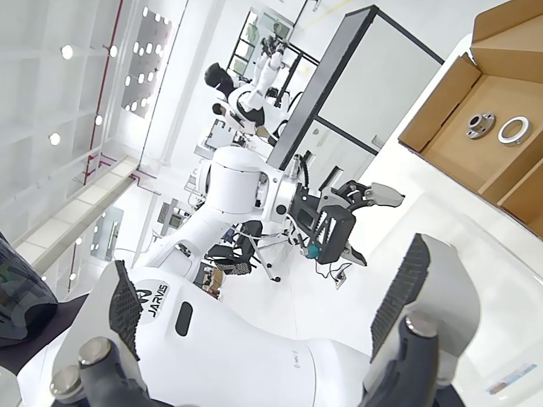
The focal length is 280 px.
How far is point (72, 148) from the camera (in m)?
4.424
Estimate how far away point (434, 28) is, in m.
2.127
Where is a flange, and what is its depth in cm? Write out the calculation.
Position in the image: (479, 124)
Endpoints: (468, 136), (491, 113)
Apparent size = √((491 - 468)² + (136 - 113)²) = 33 px
True size ≈ 5.7 cm
Distance from the camera = focal length × true size / apparent size = 280 × 5.7 / 33 = 48.4 cm
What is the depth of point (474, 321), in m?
0.075
